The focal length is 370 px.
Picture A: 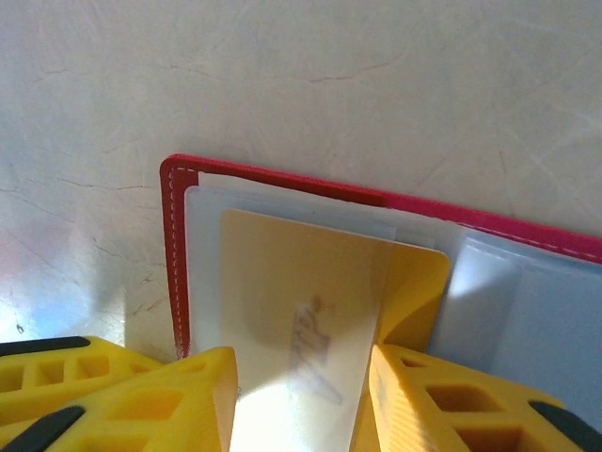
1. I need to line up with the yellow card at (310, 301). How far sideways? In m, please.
right by 0.002 meters
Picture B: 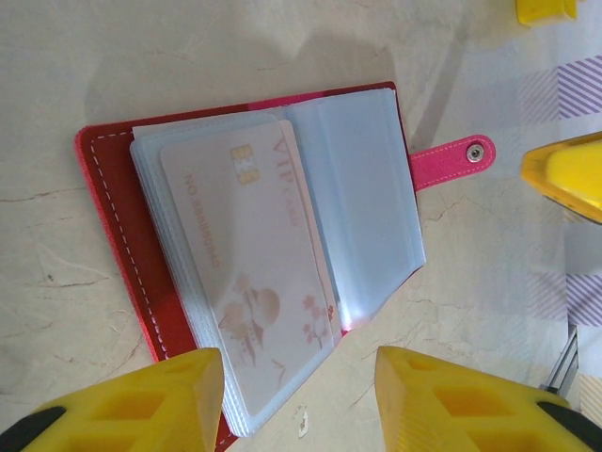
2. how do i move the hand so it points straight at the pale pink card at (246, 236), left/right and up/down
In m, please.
left by 0.016 meters, up by 0.020 meters
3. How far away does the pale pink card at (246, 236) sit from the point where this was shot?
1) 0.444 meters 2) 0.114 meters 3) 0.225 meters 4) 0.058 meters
2
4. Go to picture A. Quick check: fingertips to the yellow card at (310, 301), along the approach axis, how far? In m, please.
0.008 meters
